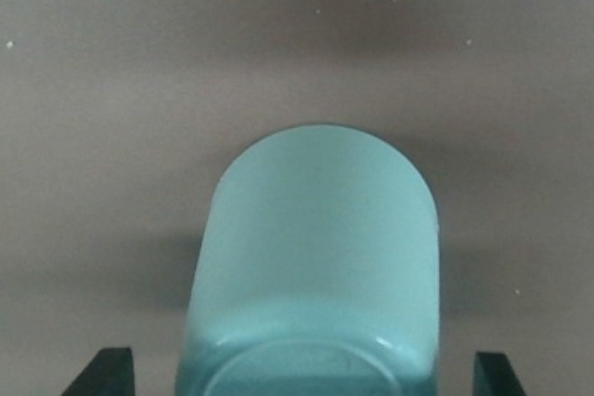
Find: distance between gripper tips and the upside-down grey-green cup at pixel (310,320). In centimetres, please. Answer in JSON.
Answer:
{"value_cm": 4.7}
